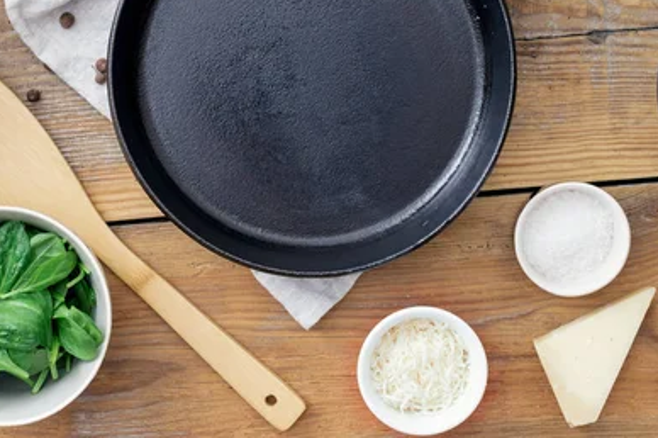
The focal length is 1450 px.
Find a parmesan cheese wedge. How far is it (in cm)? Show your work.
Pixel: (591, 355)
Endpoints: (558, 403), (646, 287)
Apparent size = √((646 - 558)² + (403 - 287)²) = 146 px
Actual size ≈ 9.5 cm
Depth = focal length × actual size / apparent size = 1450 × 9.5 / 146 = 94.3 cm
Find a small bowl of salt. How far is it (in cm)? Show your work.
Pixel: (572, 240)
Endpoints: (519, 262), (626, 216)
Apparent size = √((626 - 519)² + (262 - 216)²) = 116 px
Actual size ≈ 7.6 cm
Depth = focal length × actual size / apparent size = 1450 × 7.6 / 116 = 95.0 cm
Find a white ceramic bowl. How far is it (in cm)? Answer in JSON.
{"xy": [7, 387], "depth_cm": 93.1}
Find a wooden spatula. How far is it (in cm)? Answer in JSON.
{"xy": [55, 192], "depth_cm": 94.9}
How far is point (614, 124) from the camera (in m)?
0.964
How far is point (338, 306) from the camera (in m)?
0.962
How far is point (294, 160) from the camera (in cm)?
94.3
